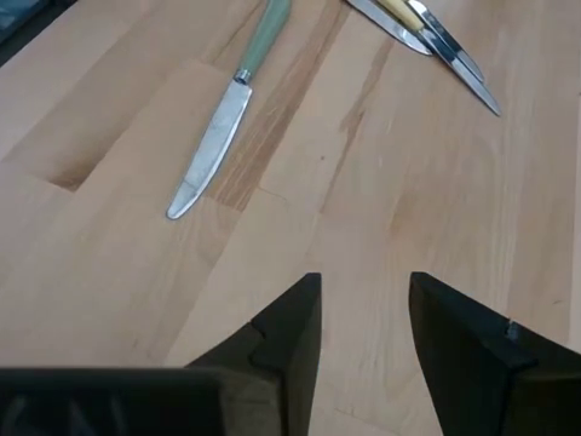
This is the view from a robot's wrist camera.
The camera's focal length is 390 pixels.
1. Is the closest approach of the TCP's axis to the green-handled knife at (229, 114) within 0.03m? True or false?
False
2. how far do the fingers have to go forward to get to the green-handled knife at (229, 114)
About 0.186m, forward only.
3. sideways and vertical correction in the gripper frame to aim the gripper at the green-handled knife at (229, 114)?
Go 0.079m left and 0.028m up.
